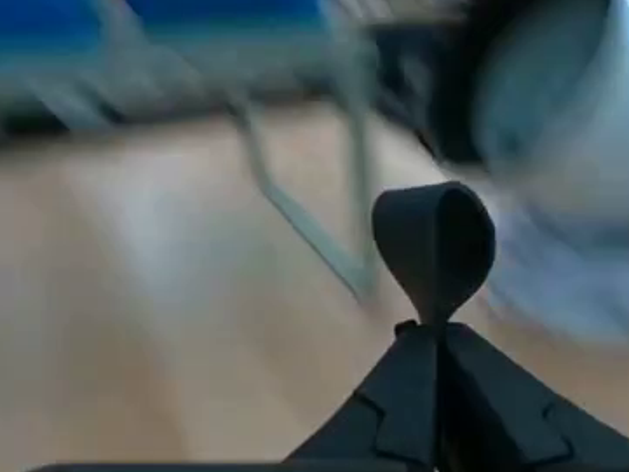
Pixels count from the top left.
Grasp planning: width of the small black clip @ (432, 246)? 0.023 m
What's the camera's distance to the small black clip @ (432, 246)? 0.109 m
